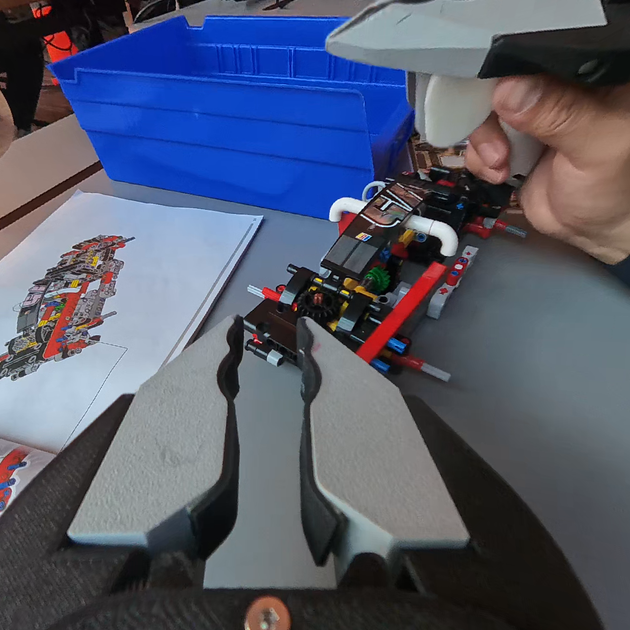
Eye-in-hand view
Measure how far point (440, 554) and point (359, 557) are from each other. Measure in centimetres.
1.4

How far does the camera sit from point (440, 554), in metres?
0.060

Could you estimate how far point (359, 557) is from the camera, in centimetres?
5.7

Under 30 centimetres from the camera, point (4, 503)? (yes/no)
yes

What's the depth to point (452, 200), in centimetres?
25.8

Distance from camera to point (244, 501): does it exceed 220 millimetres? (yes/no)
no

